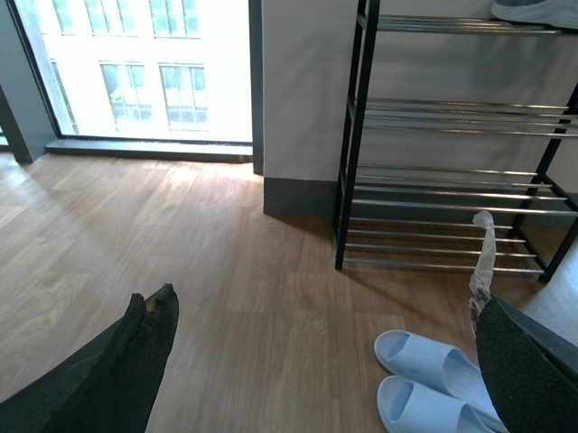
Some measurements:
How far back from the lens is the slides located at x=423, y=352 in centimeters? Answer in JSON.
Answer: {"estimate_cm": 61.1}
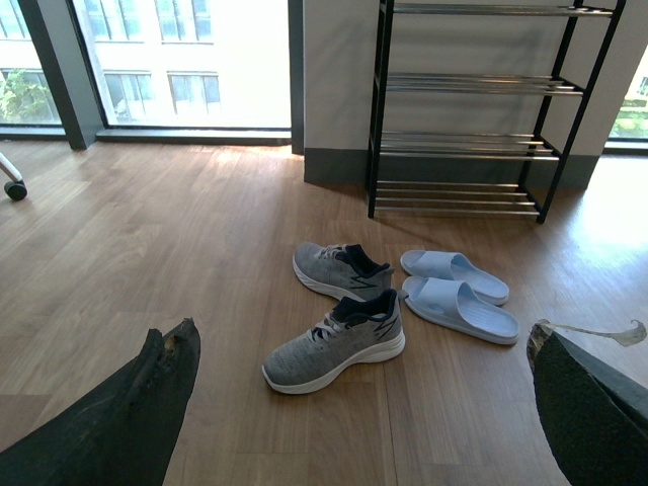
How far back from the lens is the surface at x=549, y=333 in centimeters? Answer in JSON.
Answer: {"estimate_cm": 9.1}
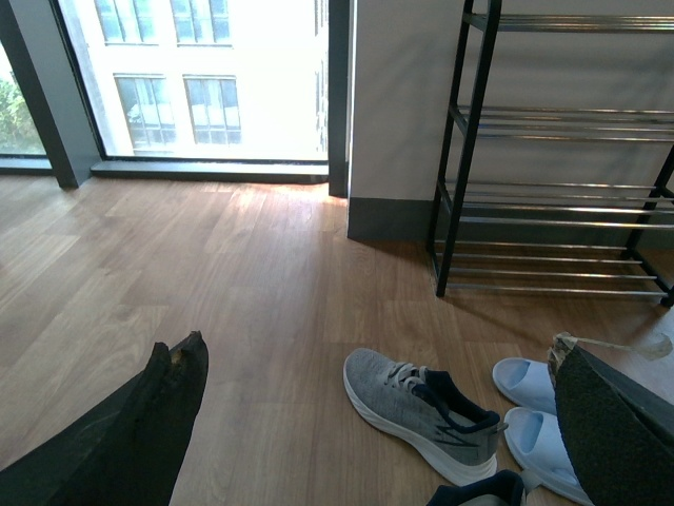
How far back from the lens is the surface at x=216, y=188 in centimeters? Answer in JSON.
Answer: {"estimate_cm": 138.6}
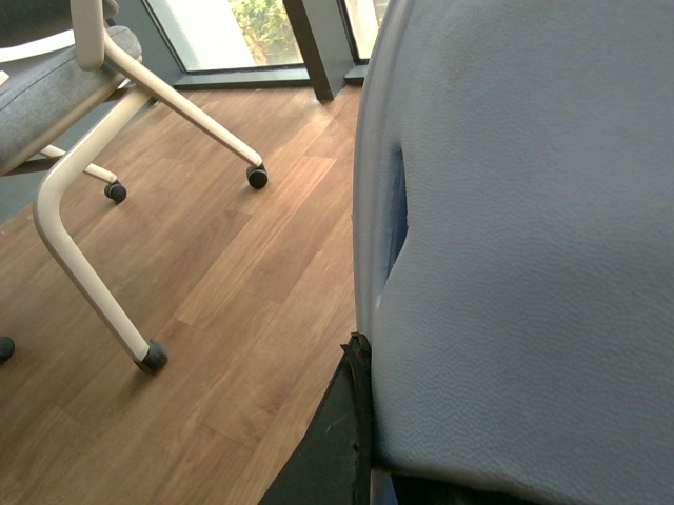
How far back from the lens is the office chair located at x=63, y=96 in centimeters? Answer in JSON.
Answer: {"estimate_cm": 60.0}
